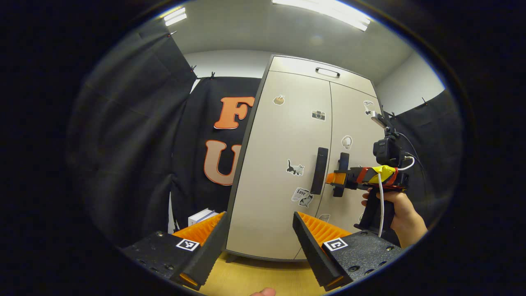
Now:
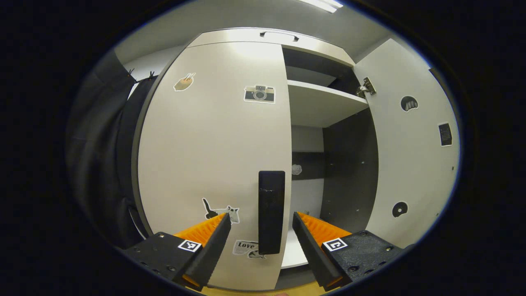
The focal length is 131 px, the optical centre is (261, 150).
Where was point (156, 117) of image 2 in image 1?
[263, 115]
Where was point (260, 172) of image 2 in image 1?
[318, 147]
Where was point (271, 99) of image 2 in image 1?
[323, 119]
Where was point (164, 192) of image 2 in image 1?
[264, 154]
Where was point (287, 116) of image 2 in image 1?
[330, 127]
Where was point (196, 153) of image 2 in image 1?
[288, 137]
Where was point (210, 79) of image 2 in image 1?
[294, 102]
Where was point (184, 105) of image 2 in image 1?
[281, 113]
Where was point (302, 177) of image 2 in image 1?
hidden
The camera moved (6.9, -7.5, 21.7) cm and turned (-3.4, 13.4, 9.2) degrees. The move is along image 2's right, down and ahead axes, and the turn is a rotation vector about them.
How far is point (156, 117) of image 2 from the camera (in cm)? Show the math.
Match in image 1: (263, 115)
Lens distortion: too large to triangulate
Estimated depth: about 16.1 cm
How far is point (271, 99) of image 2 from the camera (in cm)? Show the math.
Match in image 1: (323, 119)
Lens distortion: too large to triangulate
Estimated depth: about 18.9 cm
